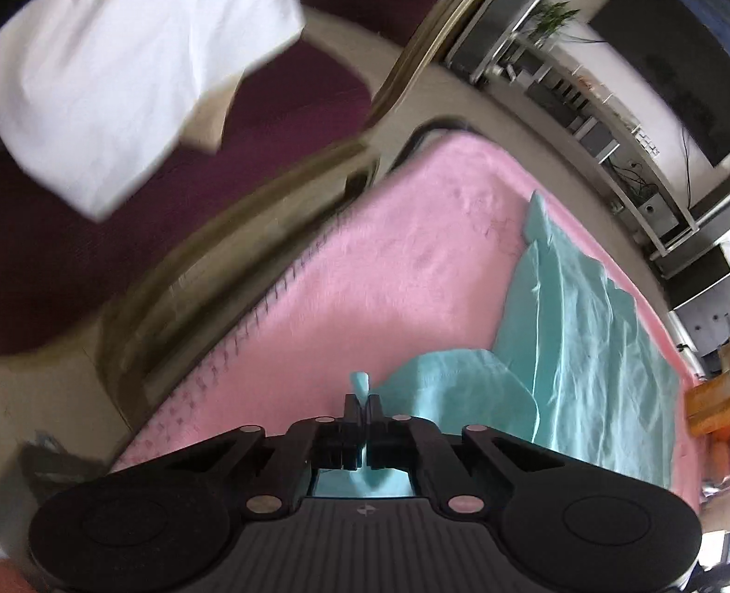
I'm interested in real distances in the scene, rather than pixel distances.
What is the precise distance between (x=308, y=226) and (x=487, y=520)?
209 mm

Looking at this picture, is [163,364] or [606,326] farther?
[606,326]

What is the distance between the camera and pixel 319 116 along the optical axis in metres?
0.227

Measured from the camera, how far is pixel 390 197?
0.878ft

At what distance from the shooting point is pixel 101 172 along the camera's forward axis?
98 mm

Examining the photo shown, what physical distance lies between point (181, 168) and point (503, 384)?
0.659ft

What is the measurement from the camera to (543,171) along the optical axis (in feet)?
5.150

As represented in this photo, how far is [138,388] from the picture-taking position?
0.151 m

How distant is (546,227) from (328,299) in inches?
10.57

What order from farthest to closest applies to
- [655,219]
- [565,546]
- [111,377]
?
1. [655,219]
2. [111,377]
3. [565,546]

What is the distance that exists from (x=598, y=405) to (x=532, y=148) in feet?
6.140

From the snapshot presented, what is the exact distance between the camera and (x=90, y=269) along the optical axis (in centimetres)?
11.6

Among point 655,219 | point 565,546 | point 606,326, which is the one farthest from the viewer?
point 655,219

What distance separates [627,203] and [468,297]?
2.209m

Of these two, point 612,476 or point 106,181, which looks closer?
point 612,476

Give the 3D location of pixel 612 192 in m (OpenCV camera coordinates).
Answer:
(1.627, -0.722, 1.789)

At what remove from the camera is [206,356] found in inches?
6.14

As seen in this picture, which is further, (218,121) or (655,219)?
(655,219)

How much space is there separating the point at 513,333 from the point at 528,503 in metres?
0.200

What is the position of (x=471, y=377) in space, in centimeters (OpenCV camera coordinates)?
(5.8, 4.3, 17.7)

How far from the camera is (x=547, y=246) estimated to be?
31.5 cm

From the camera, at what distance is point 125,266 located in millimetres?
133

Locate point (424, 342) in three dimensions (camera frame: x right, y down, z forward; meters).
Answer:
(0.036, 0.028, 0.209)
